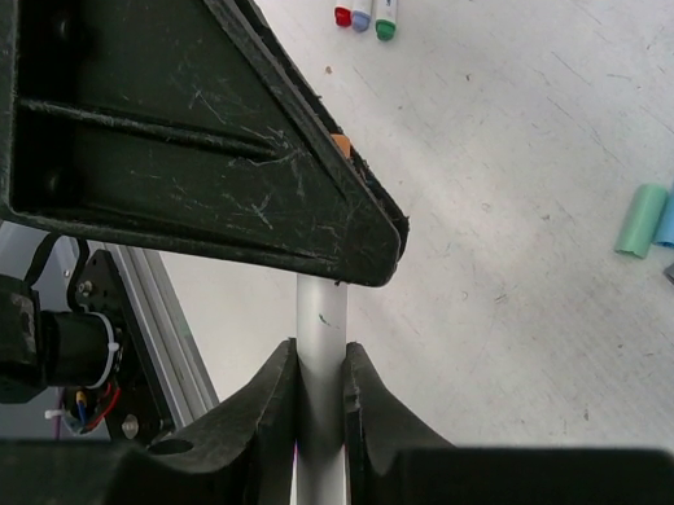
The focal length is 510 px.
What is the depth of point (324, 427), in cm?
13.3
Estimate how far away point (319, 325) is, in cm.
13.0
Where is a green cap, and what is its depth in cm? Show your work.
Location: (643, 219)
Opposite edges: (629, 253), (656, 184)
Apparent size = sqrt((656 - 629)^2 + (253 - 184)^2) = 74 px
Physical size ≈ 3.1 cm
Distance = focal length * physical size / apparent size = 510 * 3.1 / 74 = 21.4 cm
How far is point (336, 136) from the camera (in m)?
0.120
